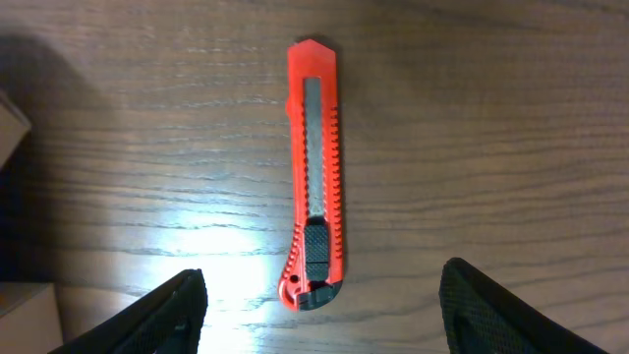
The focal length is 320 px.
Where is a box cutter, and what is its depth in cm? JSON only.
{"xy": [311, 280], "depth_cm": 18.3}
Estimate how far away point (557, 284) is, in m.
0.19
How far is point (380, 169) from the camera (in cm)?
17.9
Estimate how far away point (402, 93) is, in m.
0.17
